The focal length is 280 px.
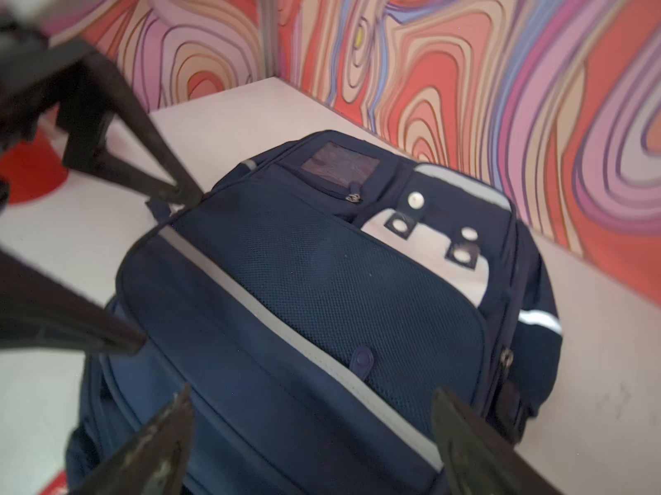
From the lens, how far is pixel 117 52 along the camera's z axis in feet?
1.70

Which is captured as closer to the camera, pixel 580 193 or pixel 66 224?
pixel 66 224

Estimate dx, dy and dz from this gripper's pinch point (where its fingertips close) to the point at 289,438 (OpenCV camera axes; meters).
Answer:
(-0.020, 0.048, 0.058)

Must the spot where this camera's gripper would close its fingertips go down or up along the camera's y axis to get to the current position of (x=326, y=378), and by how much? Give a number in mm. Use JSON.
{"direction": "down", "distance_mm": 24}

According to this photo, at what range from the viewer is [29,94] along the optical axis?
0.12 m

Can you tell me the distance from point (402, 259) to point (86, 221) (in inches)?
15.95

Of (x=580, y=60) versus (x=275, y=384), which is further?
(x=580, y=60)

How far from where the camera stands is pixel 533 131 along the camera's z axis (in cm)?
42.4

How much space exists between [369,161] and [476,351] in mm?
247

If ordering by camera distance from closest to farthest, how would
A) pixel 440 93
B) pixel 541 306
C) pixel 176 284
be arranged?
1. pixel 176 284
2. pixel 541 306
3. pixel 440 93

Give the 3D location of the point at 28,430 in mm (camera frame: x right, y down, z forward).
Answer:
(-251, 142, 220)

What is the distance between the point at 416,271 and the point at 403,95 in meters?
0.43

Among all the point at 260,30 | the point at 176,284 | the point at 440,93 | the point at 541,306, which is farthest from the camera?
the point at 260,30

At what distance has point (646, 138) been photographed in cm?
35.2

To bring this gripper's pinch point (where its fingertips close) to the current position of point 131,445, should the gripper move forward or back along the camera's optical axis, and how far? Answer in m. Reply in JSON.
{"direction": "back", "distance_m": 0.029}

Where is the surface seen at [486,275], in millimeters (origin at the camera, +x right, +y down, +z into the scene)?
(147, 25, 268)

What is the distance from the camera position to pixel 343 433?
0.16 metres

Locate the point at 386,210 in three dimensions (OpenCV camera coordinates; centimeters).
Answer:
(6.1, -3.8, 30.7)

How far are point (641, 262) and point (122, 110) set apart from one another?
0.61m

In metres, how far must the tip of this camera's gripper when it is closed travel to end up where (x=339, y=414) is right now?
0.08

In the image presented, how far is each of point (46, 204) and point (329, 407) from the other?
0.46m

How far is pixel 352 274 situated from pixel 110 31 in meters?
0.64

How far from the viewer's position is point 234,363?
0.17 metres

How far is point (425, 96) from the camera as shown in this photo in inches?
20.12

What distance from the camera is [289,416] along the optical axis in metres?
0.16

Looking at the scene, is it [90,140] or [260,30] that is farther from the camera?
[260,30]

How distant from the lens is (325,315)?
0.646 feet
